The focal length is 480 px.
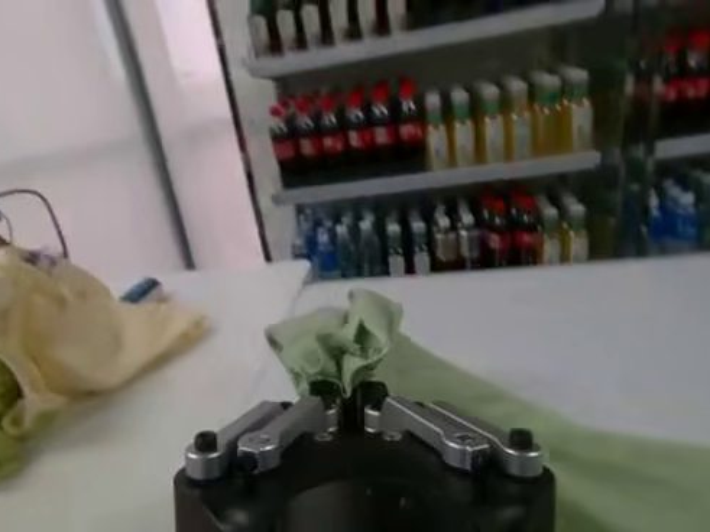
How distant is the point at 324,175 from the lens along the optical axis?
1405 millimetres

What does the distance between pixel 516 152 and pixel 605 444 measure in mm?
1108

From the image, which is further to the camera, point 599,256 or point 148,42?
point 148,42

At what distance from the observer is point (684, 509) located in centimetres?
29.2

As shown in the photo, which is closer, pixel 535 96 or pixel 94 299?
pixel 94 299

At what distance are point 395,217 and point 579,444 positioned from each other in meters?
1.213

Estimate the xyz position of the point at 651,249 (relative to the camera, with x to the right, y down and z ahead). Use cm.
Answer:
(81.6, -4.5, 137.6)

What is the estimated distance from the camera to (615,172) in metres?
1.250

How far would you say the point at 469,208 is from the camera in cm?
148.1

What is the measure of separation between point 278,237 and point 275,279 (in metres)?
0.994

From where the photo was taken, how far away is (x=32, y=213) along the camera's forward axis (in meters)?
2.193

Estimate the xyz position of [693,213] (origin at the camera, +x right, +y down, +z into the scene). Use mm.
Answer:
(890, -138, 1324)

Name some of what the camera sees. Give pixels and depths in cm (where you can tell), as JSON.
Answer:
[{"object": "pale yellow garment", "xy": [57, 325], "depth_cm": 44.4}, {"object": "polo shirt", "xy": [341, 340]}]

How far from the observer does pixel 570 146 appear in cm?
130.7

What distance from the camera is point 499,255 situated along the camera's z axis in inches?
56.22

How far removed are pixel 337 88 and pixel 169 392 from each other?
1.334 metres

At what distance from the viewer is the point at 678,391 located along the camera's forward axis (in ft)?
1.256

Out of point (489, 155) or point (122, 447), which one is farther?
point (489, 155)
